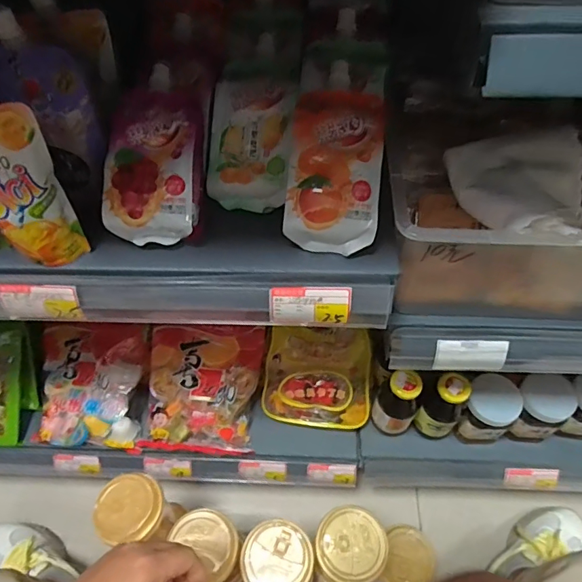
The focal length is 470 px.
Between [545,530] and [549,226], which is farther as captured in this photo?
[545,530]

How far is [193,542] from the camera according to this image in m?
0.547

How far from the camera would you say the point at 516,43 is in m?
0.240

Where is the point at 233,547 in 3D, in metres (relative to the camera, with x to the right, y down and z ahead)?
(-0.067, 0.295, 0.546)

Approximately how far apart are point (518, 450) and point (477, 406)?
0.392 feet

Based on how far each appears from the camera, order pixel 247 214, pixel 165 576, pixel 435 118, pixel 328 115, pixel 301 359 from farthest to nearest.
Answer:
pixel 301 359 → pixel 435 118 → pixel 247 214 → pixel 328 115 → pixel 165 576

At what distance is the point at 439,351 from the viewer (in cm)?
51.0

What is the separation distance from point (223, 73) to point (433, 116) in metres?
0.238

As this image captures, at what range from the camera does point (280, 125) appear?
1.469 feet

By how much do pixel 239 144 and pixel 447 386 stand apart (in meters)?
0.409

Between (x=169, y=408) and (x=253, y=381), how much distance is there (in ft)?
0.424

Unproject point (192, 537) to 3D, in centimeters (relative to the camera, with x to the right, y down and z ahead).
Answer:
(-11.4, 28.5, 54.9)

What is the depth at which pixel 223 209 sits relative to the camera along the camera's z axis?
462 mm

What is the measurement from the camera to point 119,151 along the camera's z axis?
1.394 ft

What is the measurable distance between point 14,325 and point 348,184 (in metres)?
0.578

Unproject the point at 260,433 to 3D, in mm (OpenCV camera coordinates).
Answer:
(-48, 227, 759)

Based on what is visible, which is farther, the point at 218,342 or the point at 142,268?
the point at 218,342

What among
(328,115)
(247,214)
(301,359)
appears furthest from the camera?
(301,359)

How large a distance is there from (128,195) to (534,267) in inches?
15.01

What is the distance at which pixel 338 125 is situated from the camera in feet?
1.359

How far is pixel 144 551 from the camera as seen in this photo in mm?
373

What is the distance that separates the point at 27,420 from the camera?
0.755 metres

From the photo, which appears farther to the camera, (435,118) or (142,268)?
(435,118)
